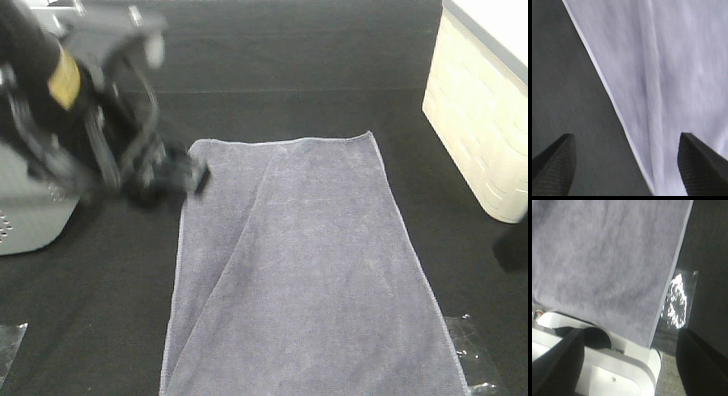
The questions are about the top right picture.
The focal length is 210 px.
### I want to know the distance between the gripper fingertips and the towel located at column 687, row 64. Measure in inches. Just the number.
8.3

